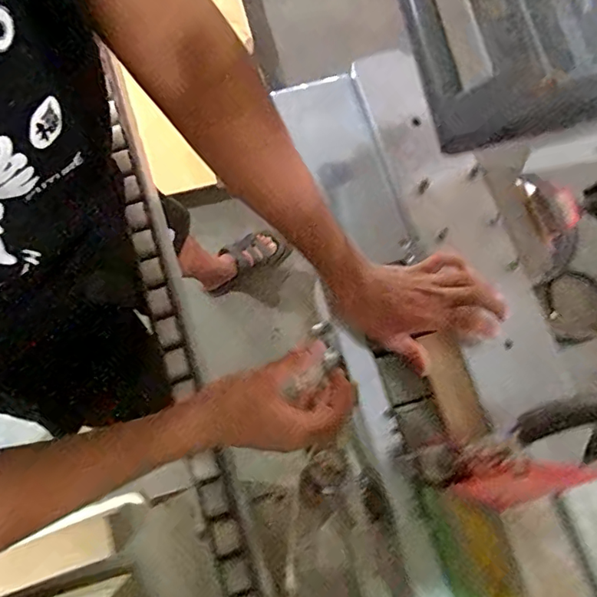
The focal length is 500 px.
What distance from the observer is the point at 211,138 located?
1.559 feet

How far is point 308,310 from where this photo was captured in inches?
62.28

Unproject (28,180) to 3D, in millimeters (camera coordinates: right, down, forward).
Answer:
(-190, -83, 350)

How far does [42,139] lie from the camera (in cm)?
33.1

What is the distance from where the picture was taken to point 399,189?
0.669 m

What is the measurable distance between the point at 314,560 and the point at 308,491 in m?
0.098

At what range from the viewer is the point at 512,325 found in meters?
0.615

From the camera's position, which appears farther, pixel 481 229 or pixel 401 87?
pixel 401 87

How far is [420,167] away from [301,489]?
0.500 m

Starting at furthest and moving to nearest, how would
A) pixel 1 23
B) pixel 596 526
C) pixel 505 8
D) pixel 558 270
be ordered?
pixel 558 270 → pixel 505 8 → pixel 596 526 → pixel 1 23

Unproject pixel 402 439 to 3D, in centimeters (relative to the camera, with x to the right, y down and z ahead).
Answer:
(12.2, 16.5, 58.1)

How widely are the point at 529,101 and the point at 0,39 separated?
1.111 ft

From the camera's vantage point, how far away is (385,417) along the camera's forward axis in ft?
1.945

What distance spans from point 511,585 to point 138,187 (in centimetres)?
60.8

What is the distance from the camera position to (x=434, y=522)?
1.767ft

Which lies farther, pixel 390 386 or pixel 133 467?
pixel 390 386

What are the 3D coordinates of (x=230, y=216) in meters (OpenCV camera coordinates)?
(-0.257, -0.312, 1.873)

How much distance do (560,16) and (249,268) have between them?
129.5cm

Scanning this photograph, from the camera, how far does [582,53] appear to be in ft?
1.115

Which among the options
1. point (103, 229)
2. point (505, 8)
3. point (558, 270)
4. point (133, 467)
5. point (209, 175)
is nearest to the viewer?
point (505, 8)

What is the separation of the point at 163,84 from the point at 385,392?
0.410 m

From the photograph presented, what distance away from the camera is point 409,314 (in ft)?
1.767

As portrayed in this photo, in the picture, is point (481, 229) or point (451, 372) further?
point (481, 229)
